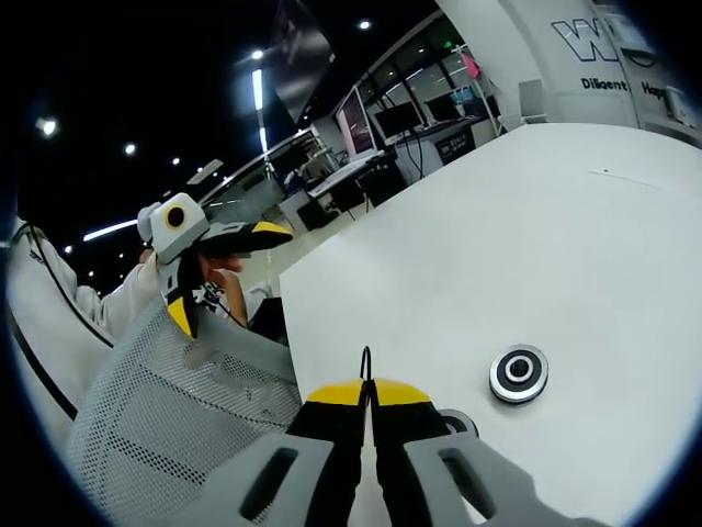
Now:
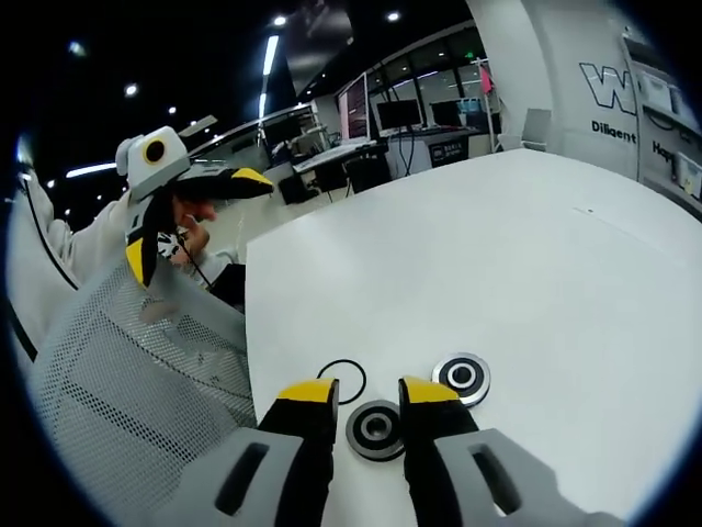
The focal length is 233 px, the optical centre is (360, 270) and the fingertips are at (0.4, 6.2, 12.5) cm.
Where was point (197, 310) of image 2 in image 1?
[239, 349]
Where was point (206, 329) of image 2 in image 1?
[251, 367]
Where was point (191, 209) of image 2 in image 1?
[217, 264]
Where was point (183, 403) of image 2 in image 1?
[235, 442]
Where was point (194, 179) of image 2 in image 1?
[216, 237]
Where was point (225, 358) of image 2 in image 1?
[275, 392]
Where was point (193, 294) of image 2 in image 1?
[232, 334]
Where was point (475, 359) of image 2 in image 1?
[531, 349]
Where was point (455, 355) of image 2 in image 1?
[511, 348]
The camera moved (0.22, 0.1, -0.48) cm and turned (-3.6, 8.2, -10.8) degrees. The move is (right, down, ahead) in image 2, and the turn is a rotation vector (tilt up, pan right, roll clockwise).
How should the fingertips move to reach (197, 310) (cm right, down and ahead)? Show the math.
In image 1: (239, 349)
Lens distortion: too large to triangulate
Depth by eye ~ 23.8 cm
Right of the camera ~ -20.4 cm
Down from the camera ~ 5.0 cm
From the fingertips = (right, down, depth) - fingertips = (-20.4, 5.0, 23.8) - (0.4, 6.2, 12.5) = (-20.8, -1.2, 11.3) cm
Would the fingertips close on that exact spot? no
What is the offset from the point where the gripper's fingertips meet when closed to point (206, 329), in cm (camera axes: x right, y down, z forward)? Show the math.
In image 1: (251, 367)
Lens distortion: too large to triangulate
Depth by eye ~ 23.9 cm
Right of the camera ~ -19.2 cm
Down from the camera ~ 7.4 cm
From the fingertips = (right, down, depth) - fingertips = (-19.2, 7.4, 23.9) - (0.4, 6.2, 12.5) = (-19.6, 1.2, 11.4) cm
Would the fingertips close on that exact spot? no
